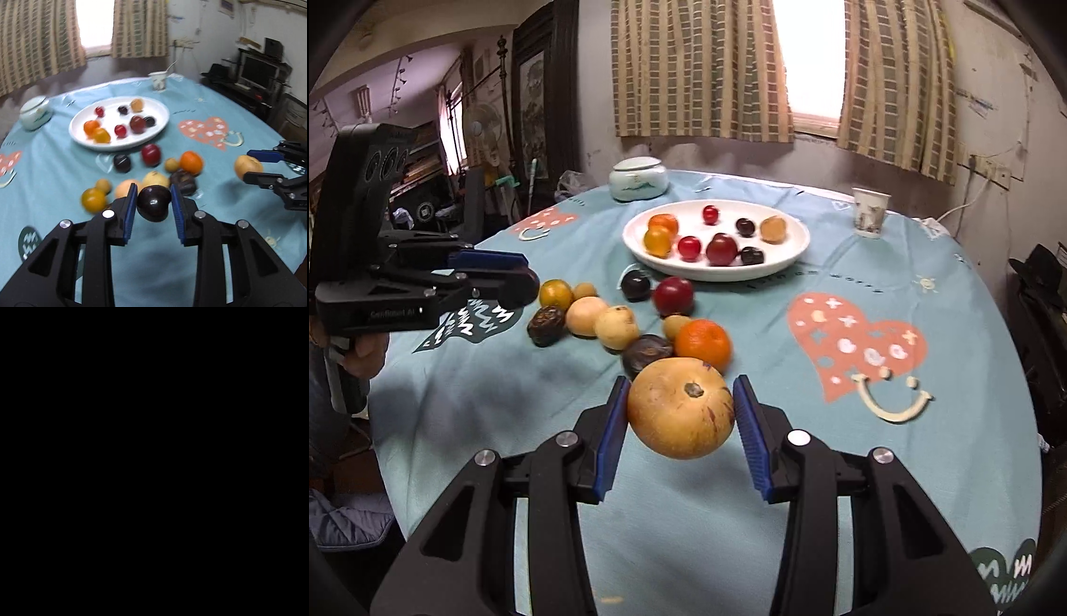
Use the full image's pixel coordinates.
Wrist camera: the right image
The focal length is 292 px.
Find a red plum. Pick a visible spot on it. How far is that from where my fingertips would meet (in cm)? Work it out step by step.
Where the fingertips would meet: at (686, 390), depth ~ 12.9 cm
Red plum: at (672, 295), depth ~ 26.9 cm
Ahead = object depth - fingertip depth = 26.9 - 12.9 = 14.0 cm
Right of the fingertips ~ -1.2 cm
Down from the fingertips ~ -5.0 cm
Distance = sqrt(ahead**2 + right**2 + down**2) = sqrt(14.0**2 + (-1.2)**2 + (-5.0)**2) = 14.9 cm
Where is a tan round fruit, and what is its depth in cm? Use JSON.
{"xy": [682, 415], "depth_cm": 9.6}
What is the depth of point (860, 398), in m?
0.19
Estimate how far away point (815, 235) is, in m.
0.43
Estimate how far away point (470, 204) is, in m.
1.66
